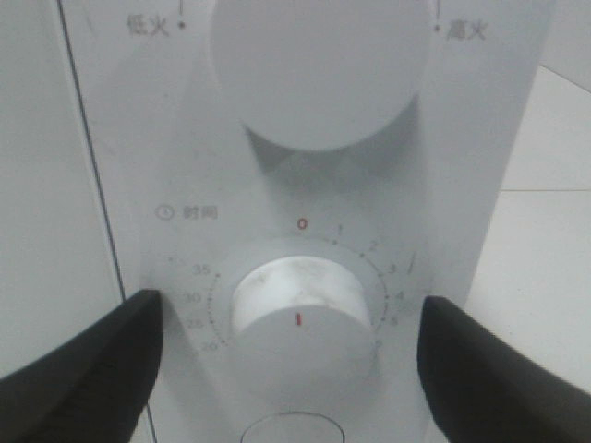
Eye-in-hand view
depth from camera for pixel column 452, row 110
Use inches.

Pixel column 452, row 110 sits about 3.8 inches away.

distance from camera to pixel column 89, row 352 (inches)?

Roughly 3.3 inches from the viewpoint.

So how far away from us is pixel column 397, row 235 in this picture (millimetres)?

I'd say 114 millimetres.

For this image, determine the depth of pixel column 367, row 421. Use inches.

Roughly 6.0 inches from the viewpoint.

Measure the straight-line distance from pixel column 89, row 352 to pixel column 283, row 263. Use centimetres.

~4.7 centimetres

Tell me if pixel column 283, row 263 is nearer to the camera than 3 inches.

no

